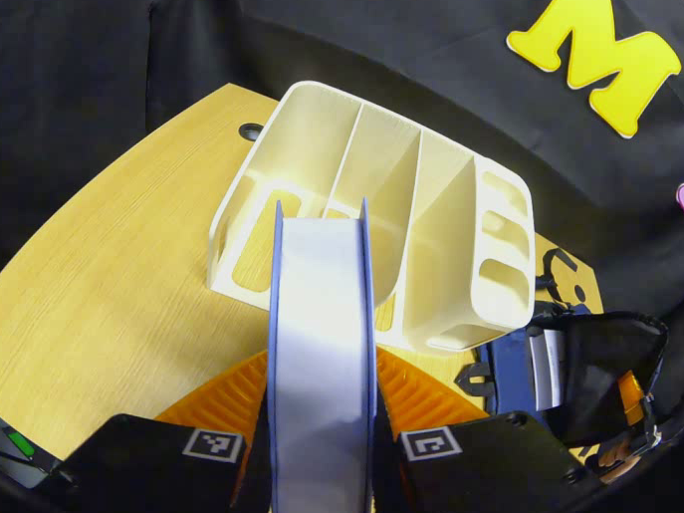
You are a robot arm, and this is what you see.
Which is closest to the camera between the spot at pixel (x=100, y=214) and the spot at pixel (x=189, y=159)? spot at pixel (x=100, y=214)
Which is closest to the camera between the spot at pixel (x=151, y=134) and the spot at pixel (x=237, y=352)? spot at pixel (x=237, y=352)
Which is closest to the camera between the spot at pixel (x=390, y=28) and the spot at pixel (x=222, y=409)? spot at pixel (x=222, y=409)
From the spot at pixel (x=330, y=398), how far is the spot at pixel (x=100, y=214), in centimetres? 36.8
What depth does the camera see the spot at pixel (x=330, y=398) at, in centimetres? 9.5
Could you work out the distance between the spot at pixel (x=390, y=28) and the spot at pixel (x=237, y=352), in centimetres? 58.3
